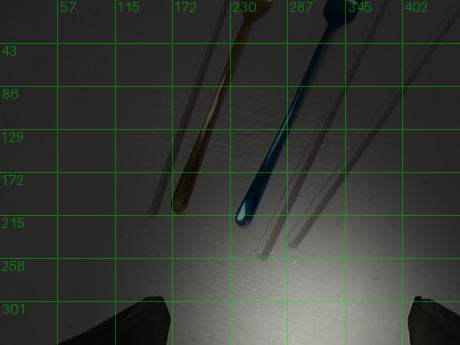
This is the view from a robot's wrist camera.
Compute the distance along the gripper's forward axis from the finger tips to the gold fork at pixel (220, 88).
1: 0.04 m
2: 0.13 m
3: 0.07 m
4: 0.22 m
4
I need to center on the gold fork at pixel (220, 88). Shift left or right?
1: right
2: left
2
